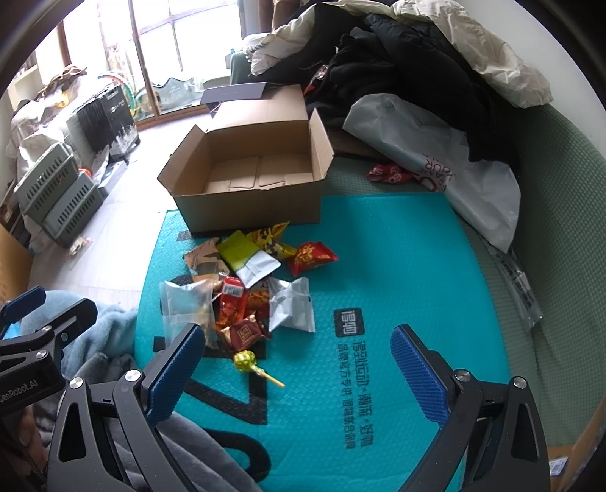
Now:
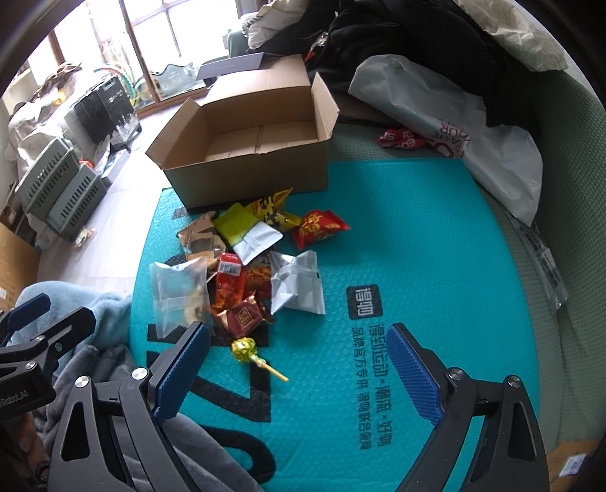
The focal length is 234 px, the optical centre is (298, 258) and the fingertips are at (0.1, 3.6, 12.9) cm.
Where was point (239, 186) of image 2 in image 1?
[241, 215]
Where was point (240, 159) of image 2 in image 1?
[244, 194]
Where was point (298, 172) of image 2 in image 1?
[294, 207]
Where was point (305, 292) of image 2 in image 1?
[298, 313]
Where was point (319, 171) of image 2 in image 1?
[313, 206]
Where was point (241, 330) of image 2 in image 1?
[242, 345]
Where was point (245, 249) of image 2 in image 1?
[247, 274]
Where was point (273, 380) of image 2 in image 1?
[270, 388]
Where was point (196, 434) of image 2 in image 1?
[198, 436]
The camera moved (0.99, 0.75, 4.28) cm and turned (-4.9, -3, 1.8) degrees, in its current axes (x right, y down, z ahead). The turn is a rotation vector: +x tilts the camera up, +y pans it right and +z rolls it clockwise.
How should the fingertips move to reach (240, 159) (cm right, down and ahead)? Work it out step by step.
Match in image 1: (244, 194)
Lens distortion: too large to triangulate
Depth ≈ 26.6 cm
Right of the camera ≈ -7.2 cm
Down from the camera ≈ -12.3 cm
Offset = (right, down, depth) - fingertips = (-7.2, -12.3, 26.6) - (0.1, 3.6, 12.9) = (-7.3, -15.9, 13.7) cm
Between the fingers? no
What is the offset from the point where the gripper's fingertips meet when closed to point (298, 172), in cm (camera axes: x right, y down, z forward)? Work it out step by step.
Match in image 1: (294, 207)
Lens distortion: too large to triangulate
Depth ≈ 29.6 cm
Right of the camera ≈ -0.1 cm
Down from the camera ≈ -11.5 cm
Offset = (right, down, depth) - fingertips = (-0.1, -11.5, 29.6) - (0.1, 3.6, 12.9) = (-0.2, -15.1, 16.7) cm
Between the fingers? no
